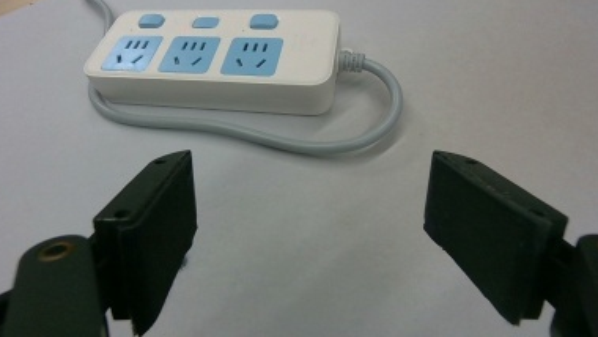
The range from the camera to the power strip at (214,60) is 21.5 centimetres.
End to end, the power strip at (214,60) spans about 16.7 centimetres.
